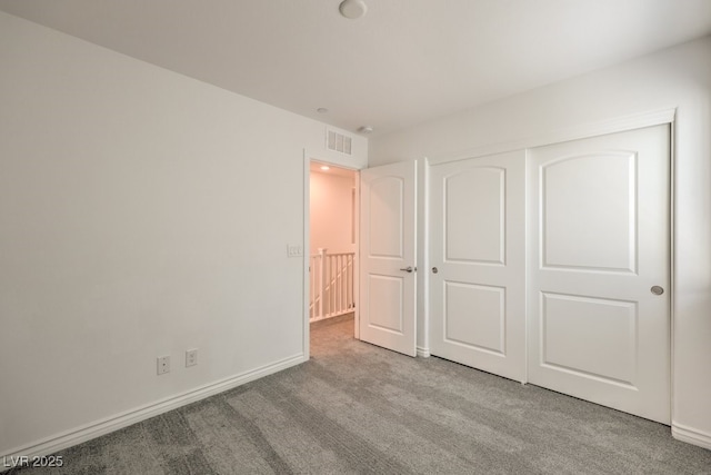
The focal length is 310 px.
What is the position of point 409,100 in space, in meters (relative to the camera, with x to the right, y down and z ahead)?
(0.46, -1.16, 2.67)

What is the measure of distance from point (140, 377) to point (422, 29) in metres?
2.76

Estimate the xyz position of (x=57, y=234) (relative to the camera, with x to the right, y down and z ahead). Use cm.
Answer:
(-168, -2, 177)

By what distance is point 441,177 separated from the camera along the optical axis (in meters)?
3.04

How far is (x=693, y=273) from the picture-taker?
1.82 m

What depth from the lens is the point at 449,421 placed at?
6.70 ft

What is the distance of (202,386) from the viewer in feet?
7.68

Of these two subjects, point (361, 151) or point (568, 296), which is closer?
point (568, 296)

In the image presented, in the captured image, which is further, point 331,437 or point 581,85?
point 581,85

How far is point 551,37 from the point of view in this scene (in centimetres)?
183

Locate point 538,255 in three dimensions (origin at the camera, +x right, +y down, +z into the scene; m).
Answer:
(1.45, 0.14, 2.49)

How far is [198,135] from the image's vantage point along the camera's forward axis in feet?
7.61

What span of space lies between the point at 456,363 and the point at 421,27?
272 cm

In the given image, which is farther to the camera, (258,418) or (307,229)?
(307,229)

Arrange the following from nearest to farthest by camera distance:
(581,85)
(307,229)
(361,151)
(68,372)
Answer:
1. (68,372)
2. (581,85)
3. (307,229)
4. (361,151)

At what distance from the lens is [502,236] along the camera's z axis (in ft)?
8.73

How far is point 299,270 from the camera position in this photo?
2.99 meters

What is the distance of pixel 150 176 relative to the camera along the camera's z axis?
6.88 feet

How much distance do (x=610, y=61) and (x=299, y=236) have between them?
266cm

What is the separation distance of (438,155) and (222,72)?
1957mm

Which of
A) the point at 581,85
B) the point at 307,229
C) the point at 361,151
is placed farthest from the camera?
the point at 361,151

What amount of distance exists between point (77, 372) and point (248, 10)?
2234mm

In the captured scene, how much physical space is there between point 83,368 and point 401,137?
3.16 metres
